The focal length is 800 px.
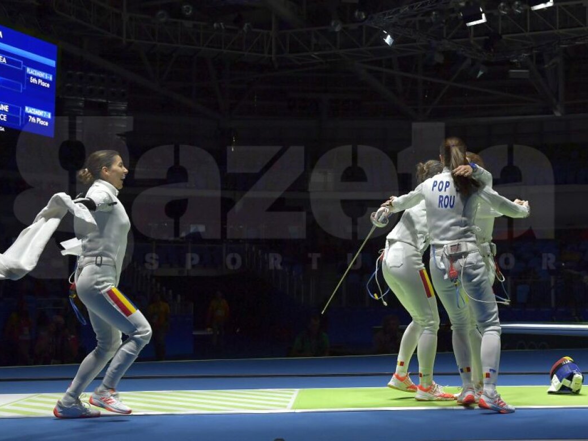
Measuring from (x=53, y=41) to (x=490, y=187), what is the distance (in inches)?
337

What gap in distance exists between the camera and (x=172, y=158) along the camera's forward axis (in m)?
20.5

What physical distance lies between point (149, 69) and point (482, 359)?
47.7 ft

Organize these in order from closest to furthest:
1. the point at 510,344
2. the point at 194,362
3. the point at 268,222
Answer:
the point at 194,362, the point at 510,344, the point at 268,222

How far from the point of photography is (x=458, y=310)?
5526mm

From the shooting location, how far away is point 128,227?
17.7 ft

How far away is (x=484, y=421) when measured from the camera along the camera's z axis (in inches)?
192

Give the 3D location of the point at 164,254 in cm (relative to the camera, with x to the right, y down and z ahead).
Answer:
(-272, 72, 1669)

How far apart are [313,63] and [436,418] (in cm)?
1367

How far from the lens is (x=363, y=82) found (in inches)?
894

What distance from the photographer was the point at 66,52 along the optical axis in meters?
17.8

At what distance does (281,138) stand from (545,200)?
7.24 metres

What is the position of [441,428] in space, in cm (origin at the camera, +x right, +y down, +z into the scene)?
(85, 120, 462)

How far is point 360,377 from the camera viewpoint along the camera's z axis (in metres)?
8.02

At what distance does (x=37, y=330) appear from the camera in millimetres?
11284

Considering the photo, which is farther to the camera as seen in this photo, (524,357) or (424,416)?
(524,357)

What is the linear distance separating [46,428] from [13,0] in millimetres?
10243

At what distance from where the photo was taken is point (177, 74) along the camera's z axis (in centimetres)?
2157

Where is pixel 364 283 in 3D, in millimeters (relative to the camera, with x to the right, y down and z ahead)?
(1332, 1189, 15041)

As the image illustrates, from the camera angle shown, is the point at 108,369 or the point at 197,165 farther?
the point at 197,165

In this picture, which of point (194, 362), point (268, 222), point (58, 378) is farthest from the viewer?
point (268, 222)

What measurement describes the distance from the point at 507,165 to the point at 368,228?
406cm

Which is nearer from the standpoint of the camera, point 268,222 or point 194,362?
point 194,362
